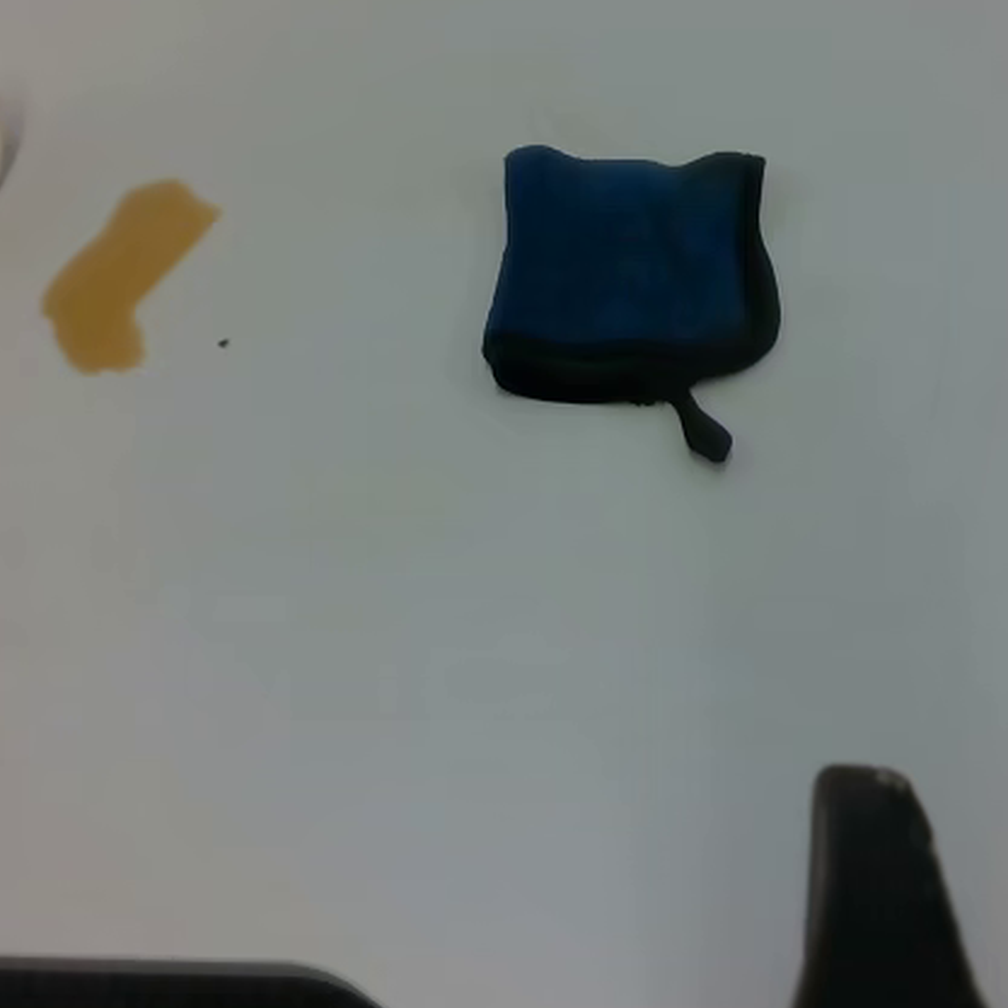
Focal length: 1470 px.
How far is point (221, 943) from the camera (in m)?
0.464
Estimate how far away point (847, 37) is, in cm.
67.9
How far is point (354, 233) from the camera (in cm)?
62.5
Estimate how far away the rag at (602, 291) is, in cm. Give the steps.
Actual size ≈ 11.3 cm
Endpoints: (497, 278), (778, 314)
Size in the image = √((778 − 497)² + (314 − 278)²) = 283 px
Depth = focal length × actual size / size in the image = 1470 × 11.3 / 283 = 58.7 cm
